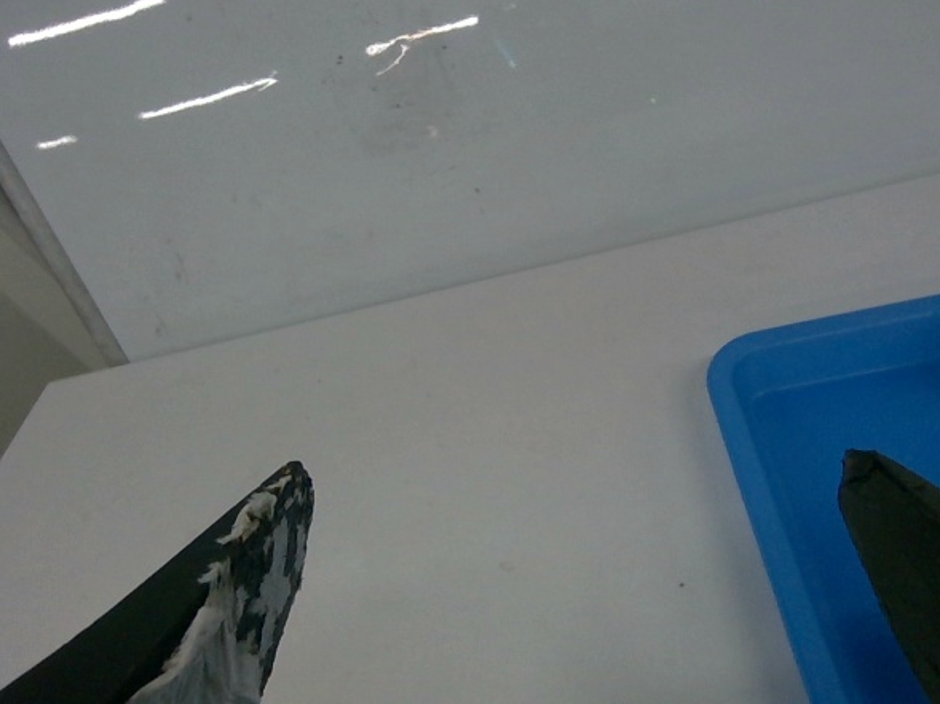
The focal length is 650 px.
- What's the forward offset of the blue tray at 766,419 from the fingertips along the tool axis, in centimetres?
- Looks like 21.4 cm.
- In this picture, the blue tray at 766,419 is left of the gripper or right?
- Hmm, right.
